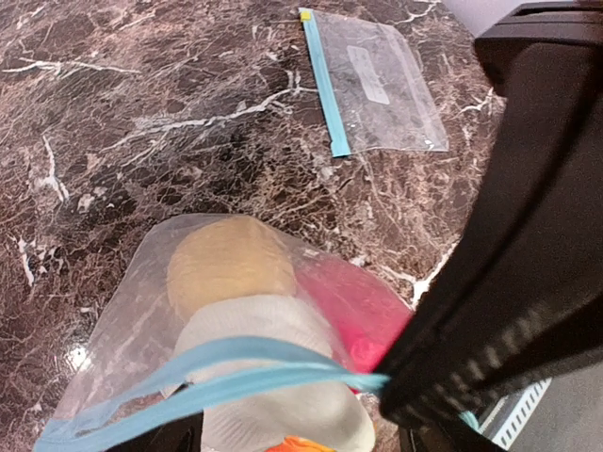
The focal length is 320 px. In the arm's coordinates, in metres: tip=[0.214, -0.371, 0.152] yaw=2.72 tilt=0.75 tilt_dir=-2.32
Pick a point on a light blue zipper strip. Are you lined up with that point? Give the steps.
Light blue zipper strip: pixel (340, 148)
Going straight down, the gripper lands at: (289, 390)
Error right in the picture ≈ 0.081 m
Error up in the picture ≈ 0.172 m
Picture right, in the arm's axes = (cos(yaw), sin(yaw)) = (cos(2.72), sin(2.72)) = (-0.912, 0.409)
Picture up, in the arm's axes = (-sin(yaw), cos(yaw)) = (-0.409, -0.912)
Move = error right × picture right + error up × picture up = 0.081 × (-0.912, 0.409) + 0.172 × (-0.409, -0.912) = (-0.144, -0.124) m
Target = tip + move = (0.214, -0.371) + (-0.144, -0.124) = (0.070, -0.495) m
Length of the move = √((-0.144)² + (-0.124)²) = 0.190 m
Lined up (within 0.02 m)? 0.190 ≥ 0.02, so no
